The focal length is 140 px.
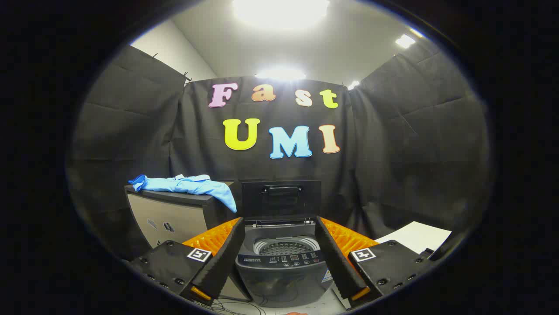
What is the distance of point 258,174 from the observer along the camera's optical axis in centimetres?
118.3

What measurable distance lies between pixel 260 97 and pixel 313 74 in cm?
128.6

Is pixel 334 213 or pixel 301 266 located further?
pixel 334 213

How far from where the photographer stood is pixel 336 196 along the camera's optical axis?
4.180 feet

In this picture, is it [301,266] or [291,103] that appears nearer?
[301,266]

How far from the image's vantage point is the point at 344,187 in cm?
128.7

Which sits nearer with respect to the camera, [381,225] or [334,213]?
[381,225]

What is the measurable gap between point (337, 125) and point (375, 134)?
1.295 ft

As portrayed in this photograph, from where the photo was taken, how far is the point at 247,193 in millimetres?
602

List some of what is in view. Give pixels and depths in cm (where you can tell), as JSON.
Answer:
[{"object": "small grey top-loading washing machine", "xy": [282, 267], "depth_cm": 31.6}, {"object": "white sheet", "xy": [414, 236]}, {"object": "perforated drum", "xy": [284, 247], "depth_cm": 55.4}, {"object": "low cabinet", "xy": [172, 218], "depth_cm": 28.7}, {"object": "blue garment", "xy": [187, 185], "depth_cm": 34.1}]

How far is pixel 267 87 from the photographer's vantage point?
4.092 ft

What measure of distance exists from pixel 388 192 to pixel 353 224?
0.541 metres

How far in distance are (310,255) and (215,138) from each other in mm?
1189

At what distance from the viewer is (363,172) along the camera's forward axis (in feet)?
3.929

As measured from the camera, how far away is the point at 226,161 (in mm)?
1148

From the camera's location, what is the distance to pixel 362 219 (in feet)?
3.711

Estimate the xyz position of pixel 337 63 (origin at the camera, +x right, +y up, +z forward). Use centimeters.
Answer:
(84.5, 178.8, 155.9)

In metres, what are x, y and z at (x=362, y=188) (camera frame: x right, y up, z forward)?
(0.741, -0.271, 1.184)
